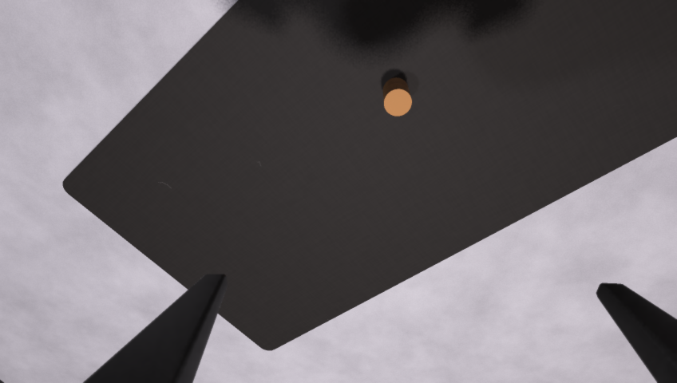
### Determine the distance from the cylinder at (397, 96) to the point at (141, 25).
17.8 cm.

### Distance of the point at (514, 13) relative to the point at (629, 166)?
14.6 cm.

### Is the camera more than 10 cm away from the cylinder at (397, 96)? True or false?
True.

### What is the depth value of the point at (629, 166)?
29.1 cm.

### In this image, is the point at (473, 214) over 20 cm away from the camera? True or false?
True.

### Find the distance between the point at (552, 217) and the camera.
31.7 cm.

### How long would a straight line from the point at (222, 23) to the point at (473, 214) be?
23.1 cm.

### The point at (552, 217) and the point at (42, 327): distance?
52.2 cm.

